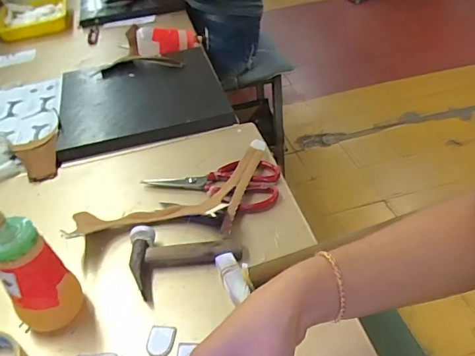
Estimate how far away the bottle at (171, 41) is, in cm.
96.6
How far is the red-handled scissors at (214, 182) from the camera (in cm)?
60.1
